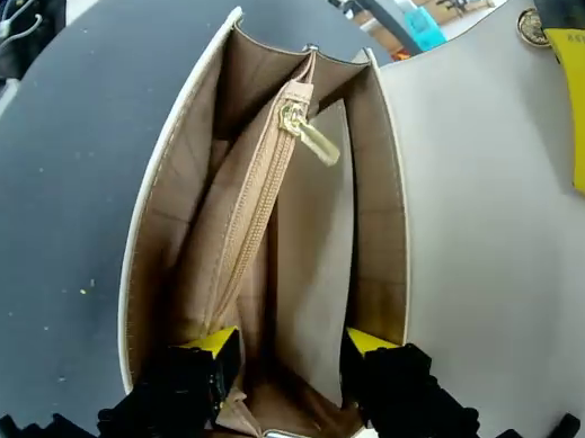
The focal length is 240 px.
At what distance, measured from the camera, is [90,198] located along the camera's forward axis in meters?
0.121

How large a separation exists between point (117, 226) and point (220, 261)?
0.109m

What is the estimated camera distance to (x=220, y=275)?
0.079 m

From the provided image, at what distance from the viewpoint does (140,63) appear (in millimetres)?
148

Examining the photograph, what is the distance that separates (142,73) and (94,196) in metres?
0.115

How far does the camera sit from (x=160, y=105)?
16.0cm

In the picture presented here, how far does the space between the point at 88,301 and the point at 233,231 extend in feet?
0.430

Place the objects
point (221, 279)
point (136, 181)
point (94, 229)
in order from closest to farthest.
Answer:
point (221, 279)
point (94, 229)
point (136, 181)

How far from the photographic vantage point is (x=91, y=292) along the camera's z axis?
0.370 ft

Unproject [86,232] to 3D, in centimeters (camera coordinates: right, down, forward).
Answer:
(-13.9, 0.5, 11.7)

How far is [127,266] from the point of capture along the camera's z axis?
6.2cm

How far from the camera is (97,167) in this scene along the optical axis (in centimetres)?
12.6

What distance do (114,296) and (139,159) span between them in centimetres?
10.0

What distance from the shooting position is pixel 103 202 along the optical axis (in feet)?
0.417

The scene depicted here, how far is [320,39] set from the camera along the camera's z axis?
30.8 centimetres

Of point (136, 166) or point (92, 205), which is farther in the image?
point (136, 166)

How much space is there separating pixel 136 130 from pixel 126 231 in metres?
0.078

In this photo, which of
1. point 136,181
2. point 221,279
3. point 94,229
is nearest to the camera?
point 221,279

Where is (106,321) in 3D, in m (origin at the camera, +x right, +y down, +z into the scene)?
(-0.127, 0.066, 0.115)

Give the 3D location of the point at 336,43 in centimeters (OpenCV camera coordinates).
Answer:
(7.7, -31.4, 33.4)

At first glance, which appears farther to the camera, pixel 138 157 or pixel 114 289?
pixel 138 157

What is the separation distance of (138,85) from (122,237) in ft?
0.421

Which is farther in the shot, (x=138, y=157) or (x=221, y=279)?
(x=138, y=157)
